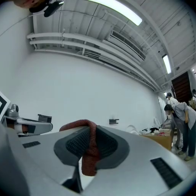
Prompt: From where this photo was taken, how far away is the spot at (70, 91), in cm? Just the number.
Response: 93.7

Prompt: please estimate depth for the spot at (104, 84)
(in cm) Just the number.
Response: 131.8

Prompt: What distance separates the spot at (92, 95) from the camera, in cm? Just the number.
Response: 109.3

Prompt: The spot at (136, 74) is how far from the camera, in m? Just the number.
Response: 2.046

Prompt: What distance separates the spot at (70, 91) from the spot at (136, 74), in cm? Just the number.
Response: 245.5

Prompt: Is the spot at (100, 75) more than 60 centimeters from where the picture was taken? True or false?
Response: true

